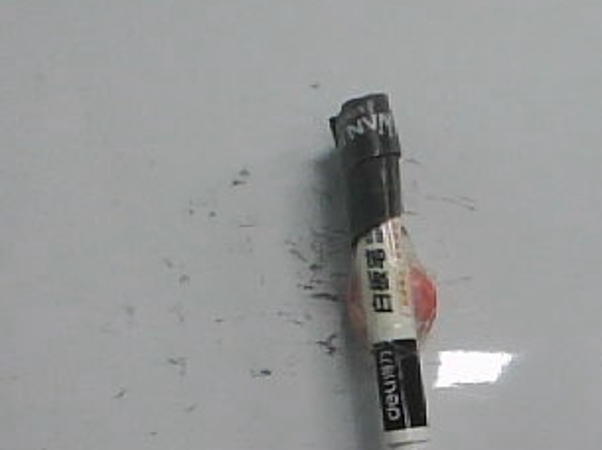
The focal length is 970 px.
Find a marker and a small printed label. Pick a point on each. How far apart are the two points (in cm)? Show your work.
Marker: pixel (391, 299), depth ≈ 30.1 cm
Small printed label: pixel (397, 358), depth ≈ 29.8 cm
Offset across the image ≈ 1.8 cm
Depth offset = 30.1 − 29.8 = 0.3 cm
Straight-line distance = √(offset across the image² + depth offset²) = √(1.8² + 0.3²) = 1.8 cm
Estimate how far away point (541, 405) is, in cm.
32.7
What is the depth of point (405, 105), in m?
0.337
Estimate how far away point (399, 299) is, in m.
0.302
